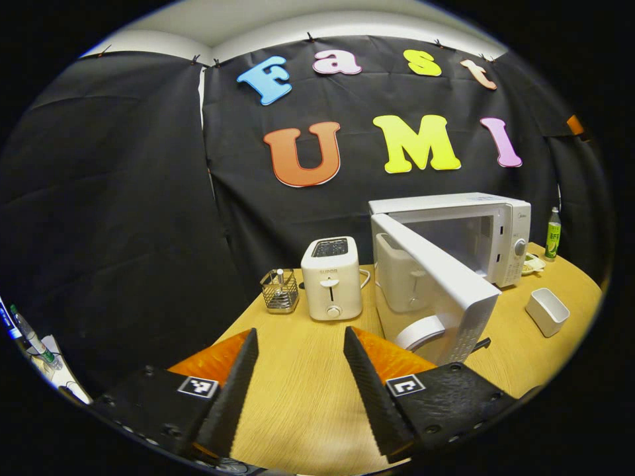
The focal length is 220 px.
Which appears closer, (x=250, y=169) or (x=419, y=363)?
(x=419, y=363)

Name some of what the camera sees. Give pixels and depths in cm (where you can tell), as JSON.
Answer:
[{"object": "white microwave", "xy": [479, 231]}, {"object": "white toaster", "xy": [332, 277], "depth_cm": 39.0}, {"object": "wire basket", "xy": [280, 289]}, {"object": "dish", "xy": [532, 264]}]

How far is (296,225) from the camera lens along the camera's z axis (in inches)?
31.01

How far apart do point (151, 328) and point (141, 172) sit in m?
0.598

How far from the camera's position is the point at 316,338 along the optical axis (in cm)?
37.0

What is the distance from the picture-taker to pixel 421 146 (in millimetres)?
704

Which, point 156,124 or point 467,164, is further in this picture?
point 467,164

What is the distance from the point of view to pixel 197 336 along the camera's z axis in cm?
64.0

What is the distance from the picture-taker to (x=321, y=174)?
756 mm

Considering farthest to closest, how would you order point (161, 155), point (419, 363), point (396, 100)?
point (396, 100)
point (161, 155)
point (419, 363)

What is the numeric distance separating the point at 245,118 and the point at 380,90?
59.3 cm

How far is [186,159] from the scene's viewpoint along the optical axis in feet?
2.048

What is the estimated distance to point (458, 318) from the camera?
90mm

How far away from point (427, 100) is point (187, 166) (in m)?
1.039

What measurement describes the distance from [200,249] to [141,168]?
40.4 cm

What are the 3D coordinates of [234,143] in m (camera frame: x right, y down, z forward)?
(-0.328, -0.434, 0.727)

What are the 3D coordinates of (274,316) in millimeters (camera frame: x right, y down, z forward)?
(-100, 212, 464)

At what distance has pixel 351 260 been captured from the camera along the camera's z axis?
0.392 meters
